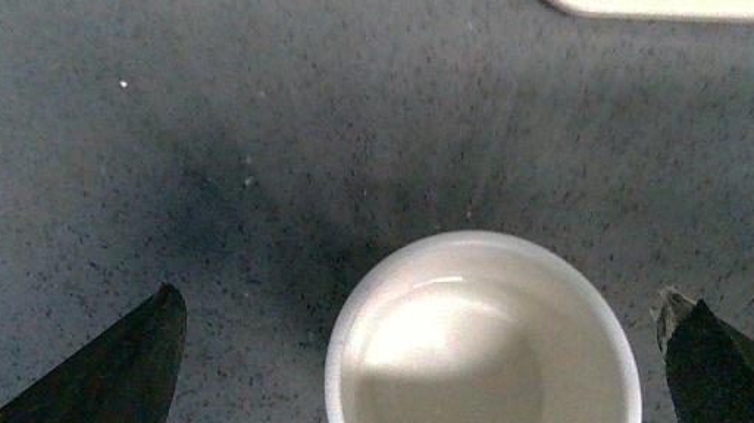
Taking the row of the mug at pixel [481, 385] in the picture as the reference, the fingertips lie above it.
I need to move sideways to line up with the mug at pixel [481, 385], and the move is 1.6in right.
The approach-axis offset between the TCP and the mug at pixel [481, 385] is 3.8in.
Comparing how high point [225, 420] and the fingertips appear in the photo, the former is lower.
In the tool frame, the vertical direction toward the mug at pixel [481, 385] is down.
